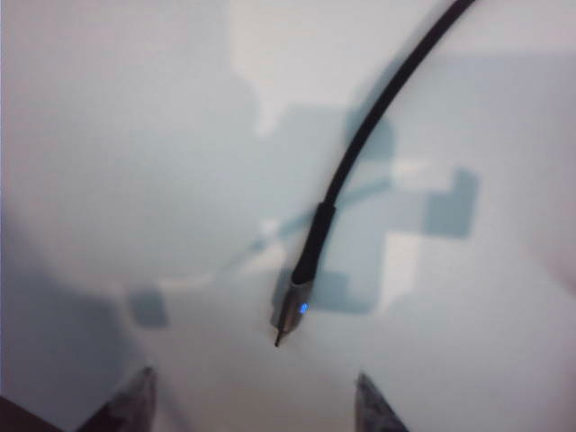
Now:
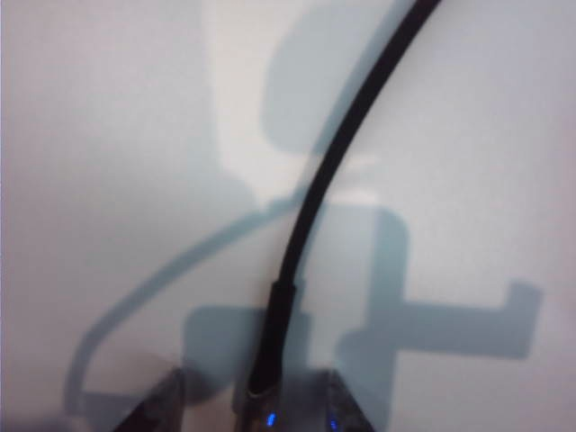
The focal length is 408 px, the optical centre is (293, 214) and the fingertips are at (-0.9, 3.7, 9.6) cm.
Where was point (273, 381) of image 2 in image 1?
[308, 279]
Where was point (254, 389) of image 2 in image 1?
[295, 281]
